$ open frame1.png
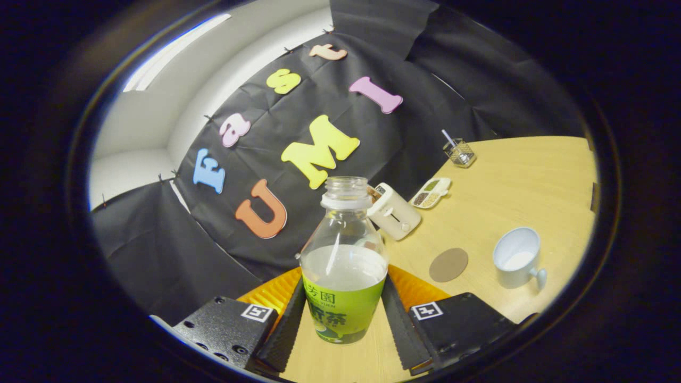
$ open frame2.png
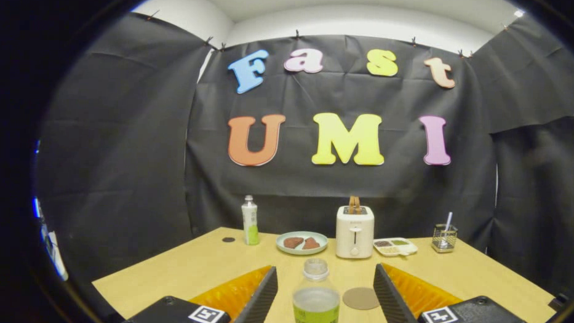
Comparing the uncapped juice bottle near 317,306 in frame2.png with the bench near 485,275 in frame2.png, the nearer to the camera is the uncapped juice bottle.
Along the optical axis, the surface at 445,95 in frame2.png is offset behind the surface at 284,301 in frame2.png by five hundred nine millimetres.
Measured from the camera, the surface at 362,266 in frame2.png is four hundred fifty millimetres away.
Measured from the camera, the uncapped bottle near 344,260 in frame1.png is ninety-five millimetres away.
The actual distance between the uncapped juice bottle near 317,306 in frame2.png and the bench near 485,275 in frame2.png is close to five hundred twelve millimetres.
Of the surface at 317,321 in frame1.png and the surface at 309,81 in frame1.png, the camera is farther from the surface at 309,81 in frame1.png.
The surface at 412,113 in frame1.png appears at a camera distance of seven hundred thirty-four millimetres.
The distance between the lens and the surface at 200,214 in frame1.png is eight hundred seven millimetres.
